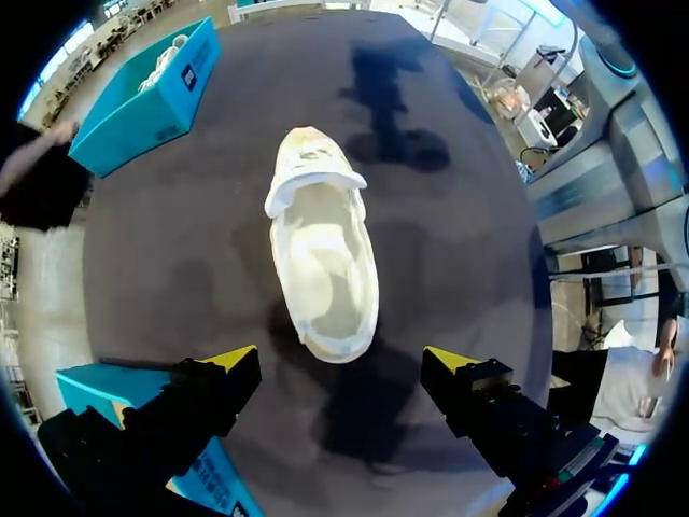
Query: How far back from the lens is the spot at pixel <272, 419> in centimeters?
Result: 25.2cm.
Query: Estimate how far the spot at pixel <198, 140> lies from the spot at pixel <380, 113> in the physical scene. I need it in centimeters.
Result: 32.7cm.
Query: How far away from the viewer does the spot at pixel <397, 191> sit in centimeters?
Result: 31.0cm.
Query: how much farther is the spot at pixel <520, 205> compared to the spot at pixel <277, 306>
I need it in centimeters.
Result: 5.6cm.
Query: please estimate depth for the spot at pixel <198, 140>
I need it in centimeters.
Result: 30.1cm.
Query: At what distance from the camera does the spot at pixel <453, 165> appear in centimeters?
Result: 32.7cm.
